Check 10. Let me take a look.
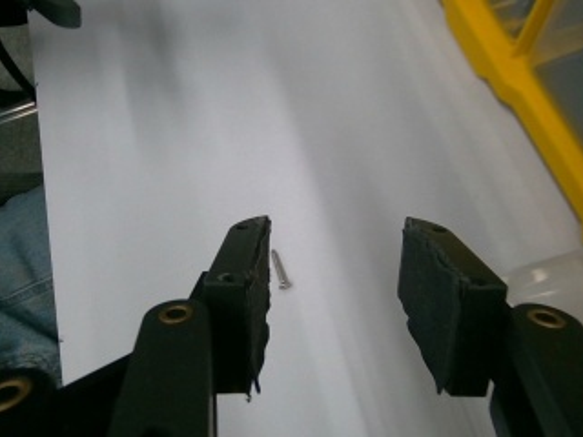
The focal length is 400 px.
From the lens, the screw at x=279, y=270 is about 9.0 inches away.
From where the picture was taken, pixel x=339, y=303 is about 8.6 inches away.
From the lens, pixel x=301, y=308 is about 8.7 inches away.
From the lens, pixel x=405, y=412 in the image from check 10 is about 7.6 inches away.
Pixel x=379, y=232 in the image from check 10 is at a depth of 9.0 inches.
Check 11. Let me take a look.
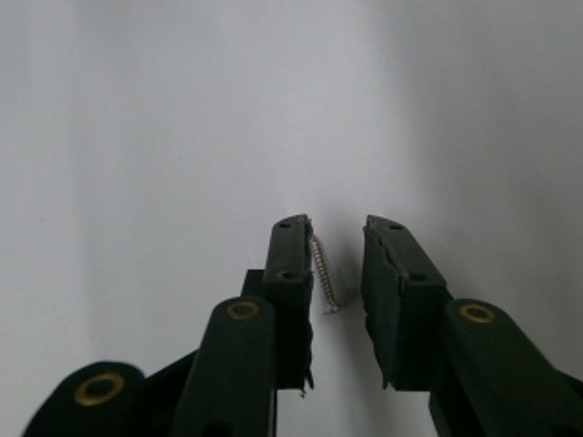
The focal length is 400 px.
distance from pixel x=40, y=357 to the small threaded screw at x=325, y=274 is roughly 4.0 inches
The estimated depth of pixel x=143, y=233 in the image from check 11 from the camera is 5.4 inches.
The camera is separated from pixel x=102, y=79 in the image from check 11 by 6.0 inches.
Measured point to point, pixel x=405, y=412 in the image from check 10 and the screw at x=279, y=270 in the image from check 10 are 3.8 inches apart.
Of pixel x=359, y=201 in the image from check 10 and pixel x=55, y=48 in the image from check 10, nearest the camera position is pixel x=359, y=201 in the image from check 10.
